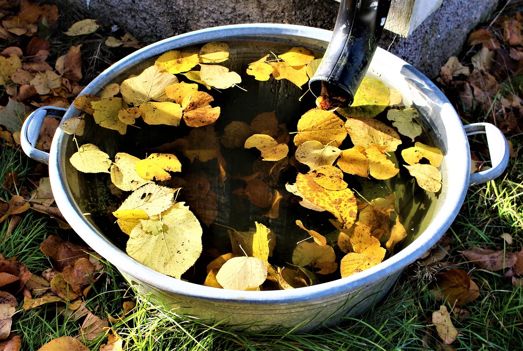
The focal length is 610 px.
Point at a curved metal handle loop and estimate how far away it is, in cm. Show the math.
Pixel: (493, 149)
Opposite edges: (488, 123), (491, 179)
Span in pixels = sqrt((491 - 488)^2 + (179 - 123)^2) = 56 px
Physical span ≈ 8.6 cm
Depth = focal length * physical span / span in pixels = 610 * 8.6 / 56 = 93.7 cm
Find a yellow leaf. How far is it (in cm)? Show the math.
Pixel: (168, 242)
Opposite edges: (136, 259), (200, 225)
Span in pixels = sqrt((200 - 136)^2 + (259 - 225)^2) = 72 px
Physical span ≈ 10.7 cm
Depth = focal length * physical span / span in pixels = 610 * 10.7 / 72 = 90.7 cm
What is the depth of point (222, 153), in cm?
104.8
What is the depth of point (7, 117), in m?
1.23
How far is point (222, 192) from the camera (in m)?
1.01
